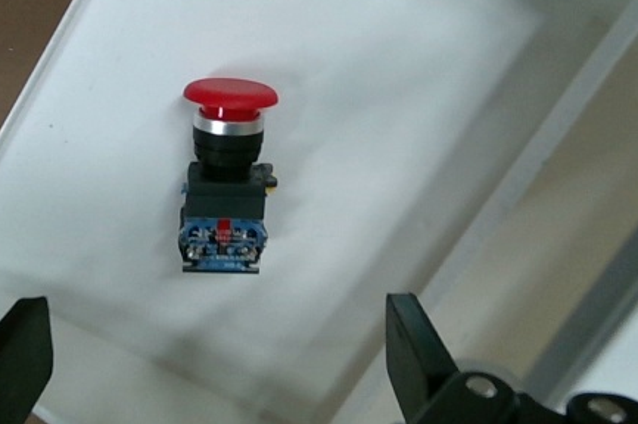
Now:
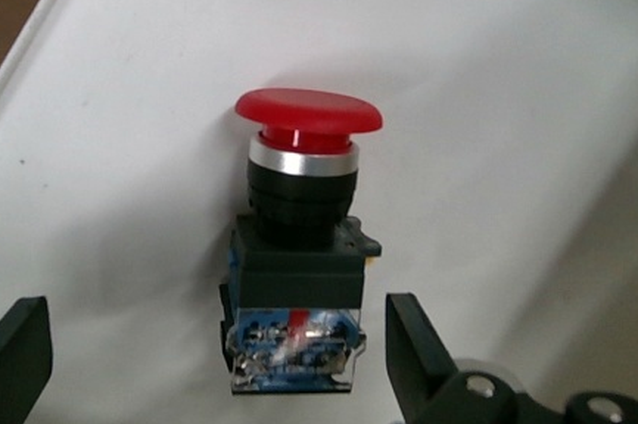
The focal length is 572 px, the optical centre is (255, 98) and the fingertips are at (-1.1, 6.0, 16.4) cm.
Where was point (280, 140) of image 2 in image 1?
[211, 113]
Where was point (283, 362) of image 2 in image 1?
[214, 252]
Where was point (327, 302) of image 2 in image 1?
[242, 215]
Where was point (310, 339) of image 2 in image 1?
[231, 238]
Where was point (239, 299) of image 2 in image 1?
[185, 212]
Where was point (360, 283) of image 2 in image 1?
[263, 203]
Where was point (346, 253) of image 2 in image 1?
[255, 185]
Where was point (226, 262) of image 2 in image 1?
[179, 190]
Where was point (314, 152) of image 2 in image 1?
[232, 120]
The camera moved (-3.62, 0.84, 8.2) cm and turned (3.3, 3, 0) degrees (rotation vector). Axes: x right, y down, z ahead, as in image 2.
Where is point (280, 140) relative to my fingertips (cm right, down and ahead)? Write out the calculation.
Same point in image 1: (211, 113)
Lens distortion: small
Corrected for the turn = (211, 113) rotated by (-3.3, -3, 0) degrees = (181, 146)
Shift in x = 181 - 280 = -99 px
Pixels from centre = 181 - 255 = -74 px
Depth = (focal length * move right - pixels from centre * move ahead) / shift = (572 * (-3.62) - (-74) * 8.2) / (-99) = (-2070.64 - (-606.8)) / (-99) = -1463.84 / (-99) = 14.8 cm
Right of the camera = (x - centre x) * depth / focal length = (280 - 255) * 14.8 / 572 = 0.6 cm
Down from the camera = (y - centre y) * depth / focal length = (140 - 98) * 14.8 / 572 = 1.1 cm
From the fingertips = (right, down, depth) - fingertips = (0.6, 1.1, 14.8) - (-1.1, 6.0, 16.4) = (1.7, -4.9, -1.6) cm
Would the fingertips close on that exact spot? no
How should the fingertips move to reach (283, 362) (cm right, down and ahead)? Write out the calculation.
Same point in image 1: (214, 252)
Lens distortion: small
Corrected for the turn = (214, 252) rotated by (-3.3, -3, 0) degrees = (183, 289)
Shift in x = 183 - 283 = -100 px
Pixels from centre = 183 - 255 = -72 px
Depth = (focal length * move right - pixels from centre * move ahead) / shift = (572 * (-3.62) - (-72) * 8.2) / (-100) = (-2070.64 - (-590.4)) / (-100) = -1480.24 / (-100) = 14.8 cm
Right of the camera = (x - centre x) * depth / focal length = (283 - 255) * 14.8 / 572 = 0.7 cm
Down from the camera = (y - centre y) * depth / focal length = (362 - 98) * 14.8 / 572 = 6.8 cm
From the fingertips = (right, down, depth) - fingertips = (0.7, 6.8, 14.8) - (-1.1, 6.0, 16.4) = (1.8, 0.8, -1.6) cm
Would the fingertips close on that exact spot? yes
